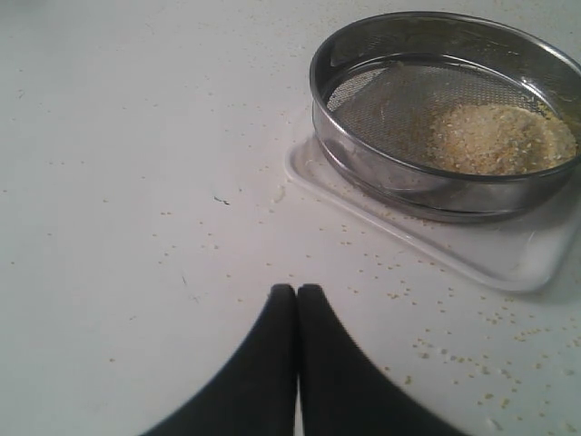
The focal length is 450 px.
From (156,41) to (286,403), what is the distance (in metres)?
0.50

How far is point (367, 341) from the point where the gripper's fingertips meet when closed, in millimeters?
135

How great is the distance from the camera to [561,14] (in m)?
0.51

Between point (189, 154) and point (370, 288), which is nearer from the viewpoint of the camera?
point (370, 288)

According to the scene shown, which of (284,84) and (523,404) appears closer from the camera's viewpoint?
(523,404)

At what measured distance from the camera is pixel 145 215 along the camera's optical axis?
311 mm

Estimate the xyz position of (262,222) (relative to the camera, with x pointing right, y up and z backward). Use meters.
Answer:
(-0.018, -0.017, -0.304)

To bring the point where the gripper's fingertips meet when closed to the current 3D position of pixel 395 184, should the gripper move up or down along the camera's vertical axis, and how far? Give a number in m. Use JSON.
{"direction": "up", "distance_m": 0.040}

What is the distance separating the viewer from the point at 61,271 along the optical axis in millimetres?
278

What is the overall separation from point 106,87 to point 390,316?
342mm

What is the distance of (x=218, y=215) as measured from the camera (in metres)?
0.31

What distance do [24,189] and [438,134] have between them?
31.7cm

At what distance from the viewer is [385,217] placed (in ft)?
1.00

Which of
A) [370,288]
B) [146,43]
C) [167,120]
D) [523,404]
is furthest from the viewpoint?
[146,43]

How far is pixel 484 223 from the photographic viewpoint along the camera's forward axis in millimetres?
296

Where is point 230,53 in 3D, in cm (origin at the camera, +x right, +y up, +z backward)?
(-6.2, 15.3, -47.4)

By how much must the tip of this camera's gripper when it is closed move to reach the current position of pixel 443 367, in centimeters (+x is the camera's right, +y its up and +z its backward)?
(7.7, -5.5, -11.1)

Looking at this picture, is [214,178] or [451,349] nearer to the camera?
[451,349]

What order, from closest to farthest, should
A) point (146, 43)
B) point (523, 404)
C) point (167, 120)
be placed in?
point (523, 404) → point (167, 120) → point (146, 43)

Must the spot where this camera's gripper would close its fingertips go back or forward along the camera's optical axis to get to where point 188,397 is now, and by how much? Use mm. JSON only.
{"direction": "forward", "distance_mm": 101}

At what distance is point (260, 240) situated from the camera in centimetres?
29.3

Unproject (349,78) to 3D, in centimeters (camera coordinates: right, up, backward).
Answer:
(5.4, 10.5, -39.4)

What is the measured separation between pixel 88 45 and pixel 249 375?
51.0 centimetres

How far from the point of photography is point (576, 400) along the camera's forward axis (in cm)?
21.8

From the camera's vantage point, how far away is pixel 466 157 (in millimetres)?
322

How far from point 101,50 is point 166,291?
33.4 centimetres

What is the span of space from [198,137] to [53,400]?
0.714ft
